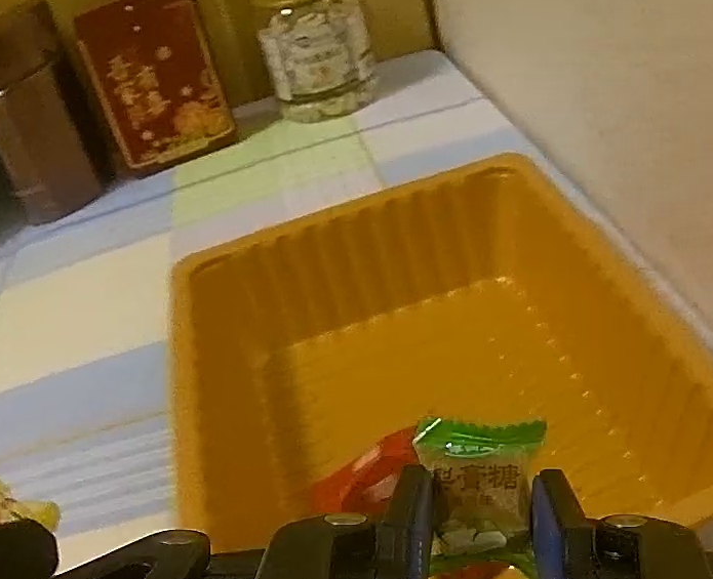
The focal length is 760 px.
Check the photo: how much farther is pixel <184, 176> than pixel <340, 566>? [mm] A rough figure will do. How much farther pixel <184, 176> is than pixel <340, 566> from the camera: 597 millimetres.
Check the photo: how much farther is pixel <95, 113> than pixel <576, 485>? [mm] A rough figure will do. How much farther pixel <95, 113> is than pixel <576, 485> from the camera: 388 millimetres.
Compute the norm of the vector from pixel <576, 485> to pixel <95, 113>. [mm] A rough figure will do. A string stretched from pixel <576, 485> to pixel <95, 113> would measure 582 millimetres.
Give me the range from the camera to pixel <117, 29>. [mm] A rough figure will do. Seen from the camera, pixel <117, 29> lies at a depth of 623 millimetres.
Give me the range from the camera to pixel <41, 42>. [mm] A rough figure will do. Looking through the camera, pixel <41, 42> is about 629 millimetres away.
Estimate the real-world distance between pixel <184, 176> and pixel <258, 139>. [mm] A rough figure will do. The 3D distance between pixel <184, 176> and pixel <258, 139> comes to 77 millimetres.
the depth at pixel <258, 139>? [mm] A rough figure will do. The range from the camera to pixel <258, 139> is 705 millimetres.
